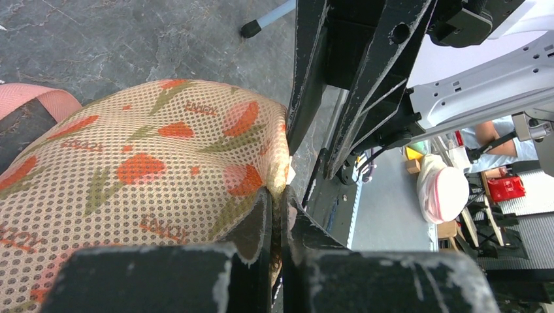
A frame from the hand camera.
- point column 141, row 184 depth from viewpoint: 0.14 m
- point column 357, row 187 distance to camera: 0.55 m
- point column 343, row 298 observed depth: 0.03 m
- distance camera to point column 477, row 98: 0.40 m
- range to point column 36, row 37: 0.21 m
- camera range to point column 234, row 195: 0.15 m
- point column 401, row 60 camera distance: 0.17 m
